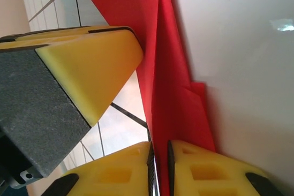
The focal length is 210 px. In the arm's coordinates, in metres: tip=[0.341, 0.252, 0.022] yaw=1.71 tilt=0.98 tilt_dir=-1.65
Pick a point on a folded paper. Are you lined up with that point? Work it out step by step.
Folded paper: at (146, 12)
Where the gripper would land if lowered straight down: (161, 151)
Error right in the picture ≈ -0.015 m
Error up in the picture ≈ 0.060 m
Picture right, in the arm's axes = (cos(yaw), sin(yaw)) = (cos(1.71), sin(1.71)) = (-0.139, 0.990)
Picture up, in the arm's axes = (-sin(yaw), cos(yaw)) = (-0.990, -0.139)
Move = error right * picture right + error up * picture up = -0.015 * (-0.139, 0.990) + 0.060 * (-0.990, -0.139) = (-0.057, -0.023) m
Goal = tip + move = (0.341, 0.252) + (-0.057, -0.023) = (0.284, 0.229) m
Distance to move = sqrt((-0.057)^2 + (-0.023)^2) = 0.061 m
Lined up (within 0.02 m)? 0.061 >= 0.02, so no
